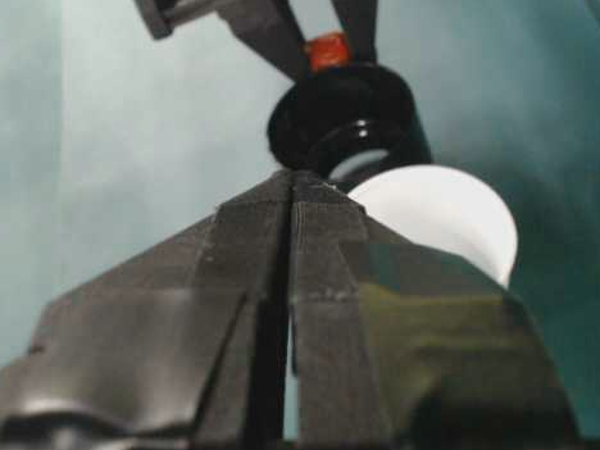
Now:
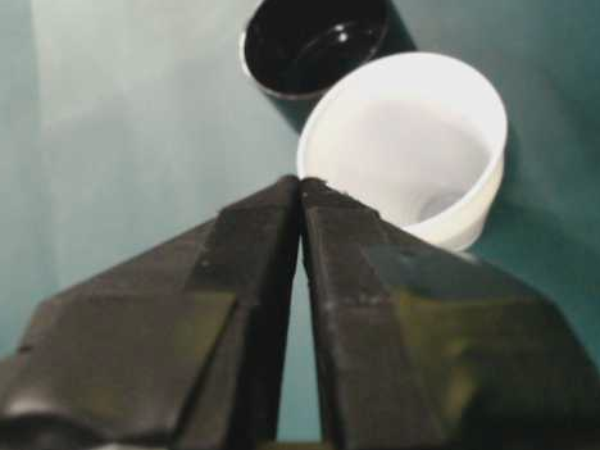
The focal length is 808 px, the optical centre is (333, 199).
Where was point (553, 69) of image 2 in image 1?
[558, 192]
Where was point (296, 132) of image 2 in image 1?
hidden
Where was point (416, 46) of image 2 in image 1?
[433, 159]
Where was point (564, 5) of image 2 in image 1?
[573, 133]
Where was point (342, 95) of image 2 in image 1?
[364, 196]
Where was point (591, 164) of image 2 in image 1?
[589, 285]
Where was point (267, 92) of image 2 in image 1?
hidden
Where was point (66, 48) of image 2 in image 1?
[92, 118]
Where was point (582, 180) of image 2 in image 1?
[579, 298]
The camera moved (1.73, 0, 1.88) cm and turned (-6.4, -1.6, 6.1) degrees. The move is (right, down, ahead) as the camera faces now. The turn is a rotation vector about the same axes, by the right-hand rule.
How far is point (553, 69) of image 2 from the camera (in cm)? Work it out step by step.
Same point in image 1: (558, 192)
Lens distortion: small
Without the rotation = (558, 192) rotated by (6.4, 1.6, -6.1) degrees = (578, 75)
Shift in x = 578 - 553 = 25 px
Pixels from centre = 578 - 333 = 245 px
Depth = (focal length * move right - pixels from centre * move ahead) / shift = (808 * 1.73 - 245 * 1.88) / 25 = (1397.84 - 460.6) / 25 = 937.24 / 25 = 37.5 cm
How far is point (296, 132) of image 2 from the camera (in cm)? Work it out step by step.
Same point in image 1: hidden, so can't triangulate
Estimated depth ≈ 40.7 cm
